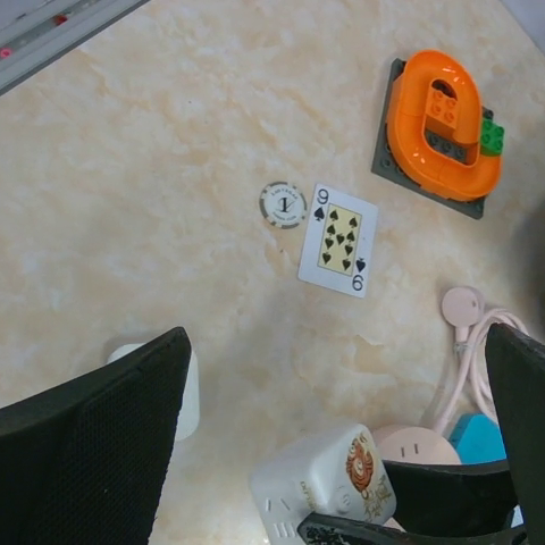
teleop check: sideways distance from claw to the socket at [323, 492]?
Left 0.009m.
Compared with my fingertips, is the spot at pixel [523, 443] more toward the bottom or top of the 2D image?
Bottom.
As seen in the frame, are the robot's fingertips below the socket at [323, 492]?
No.
